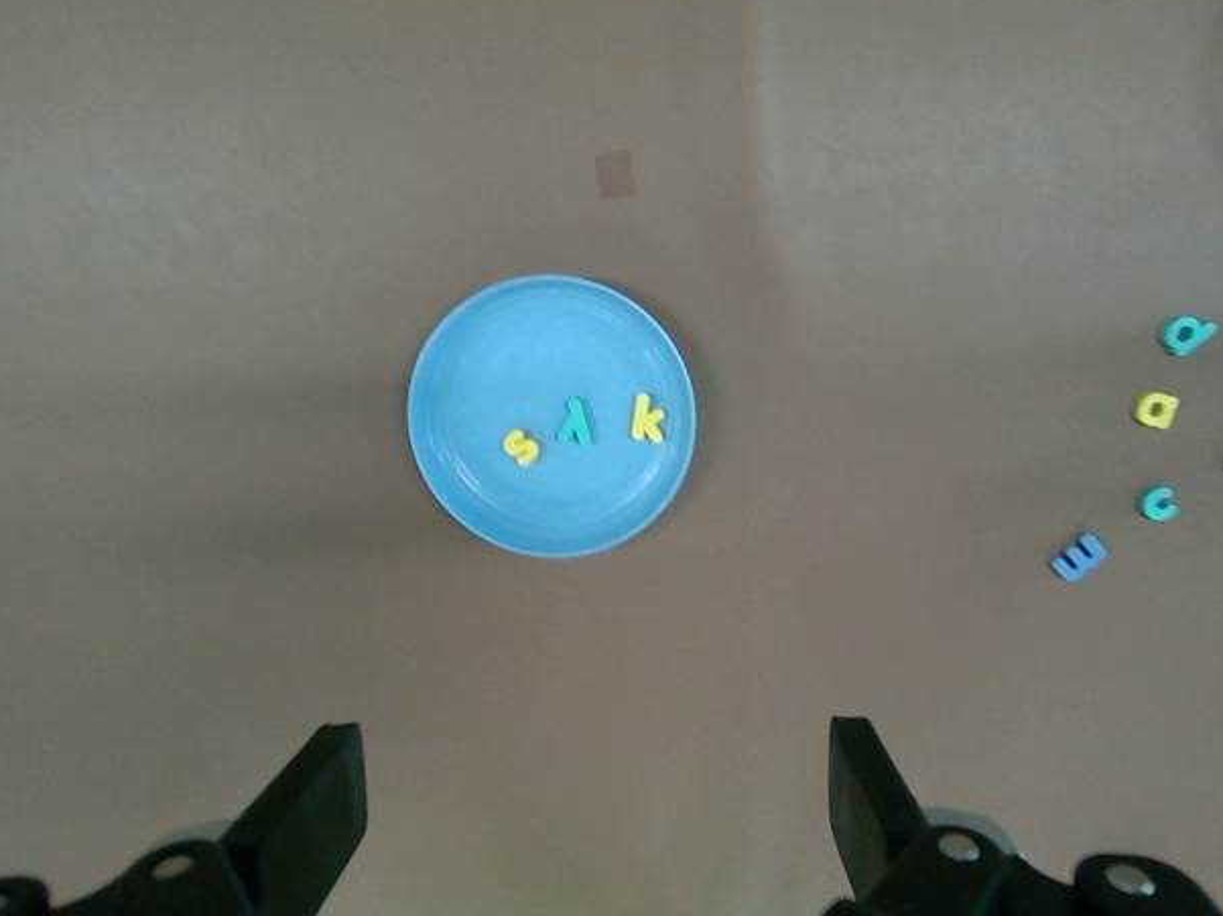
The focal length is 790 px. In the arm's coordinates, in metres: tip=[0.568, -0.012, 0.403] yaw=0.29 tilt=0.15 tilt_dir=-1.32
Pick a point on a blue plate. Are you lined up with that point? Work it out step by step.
Blue plate: at (537, 346)
Going straight down, the gripper lands at: (637, 391)
Error right in the image ≈ -0.069 m
Error up in the image ≈ 0.033 m
Image right, in the arm's axes = (cos(yaw), sin(yaw)) = (cos(0.29), sin(0.29)) = (0.958, 0.286)
Image up, in the arm's axes = (-sin(yaw), cos(yaw)) = (-0.286, 0.958)
Move = error right × image right + error up × image up = -0.069 × (0.958, 0.286) + 0.033 × (-0.286, 0.958) = (-0.076, 0.012) m
Goal = tip + move = (0.568, -0.012) + (-0.076, 0.012) = (0.492, 0.000) m
Length of the move = √((-0.076)² + 0.012²) = 0.077 m
Lined up (within 0.02 m)? 0.077 ≥ 0.02, so no
